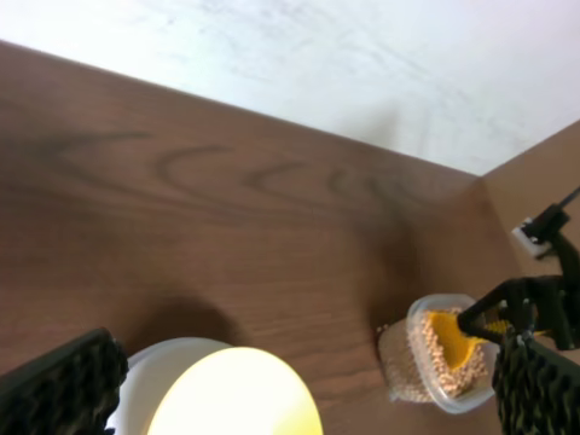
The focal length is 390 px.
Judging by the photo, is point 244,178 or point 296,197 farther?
point 296,197

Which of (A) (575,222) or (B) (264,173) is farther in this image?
(A) (575,222)

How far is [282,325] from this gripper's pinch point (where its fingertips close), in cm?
30.0

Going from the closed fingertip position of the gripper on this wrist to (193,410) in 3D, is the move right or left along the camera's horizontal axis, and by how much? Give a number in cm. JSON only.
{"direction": "left", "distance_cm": 6.2}

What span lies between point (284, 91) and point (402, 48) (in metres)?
0.151

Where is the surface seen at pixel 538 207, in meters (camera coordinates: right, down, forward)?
(0.539, -0.022, 0.815)

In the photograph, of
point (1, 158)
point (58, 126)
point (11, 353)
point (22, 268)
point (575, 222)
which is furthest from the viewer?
point (575, 222)

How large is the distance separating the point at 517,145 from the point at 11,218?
864 millimetres

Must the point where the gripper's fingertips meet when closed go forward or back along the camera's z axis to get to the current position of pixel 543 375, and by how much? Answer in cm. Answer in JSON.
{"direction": "back", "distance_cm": 1.8}

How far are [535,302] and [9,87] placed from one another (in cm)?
47.8

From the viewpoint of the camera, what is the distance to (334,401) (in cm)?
38.2

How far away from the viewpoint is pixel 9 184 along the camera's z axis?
0.296 metres

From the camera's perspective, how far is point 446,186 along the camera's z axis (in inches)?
30.72

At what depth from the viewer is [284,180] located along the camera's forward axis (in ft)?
1.587

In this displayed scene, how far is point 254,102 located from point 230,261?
20.9cm

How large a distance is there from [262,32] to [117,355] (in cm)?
36.3

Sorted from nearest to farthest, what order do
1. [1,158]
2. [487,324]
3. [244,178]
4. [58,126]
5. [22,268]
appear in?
[22,268] → [1,158] → [58,126] → [487,324] → [244,178]

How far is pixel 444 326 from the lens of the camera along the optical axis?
44.0 cm

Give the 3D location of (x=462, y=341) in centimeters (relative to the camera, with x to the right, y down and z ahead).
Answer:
(19.8, 14.2, 43.7)

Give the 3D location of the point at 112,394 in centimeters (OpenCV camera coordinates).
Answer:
(-4.4, 4.4, 9.9)

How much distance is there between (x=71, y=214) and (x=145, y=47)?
0.172 m

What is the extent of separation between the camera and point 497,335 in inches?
13.79

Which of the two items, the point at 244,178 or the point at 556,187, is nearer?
the point at 244,178

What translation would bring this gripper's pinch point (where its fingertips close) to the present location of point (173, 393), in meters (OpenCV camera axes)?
(-0.068, 0.061, 0.121)

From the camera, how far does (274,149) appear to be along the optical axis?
1.638ft

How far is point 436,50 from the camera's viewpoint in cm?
47.9

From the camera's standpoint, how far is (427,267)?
0.598 meters
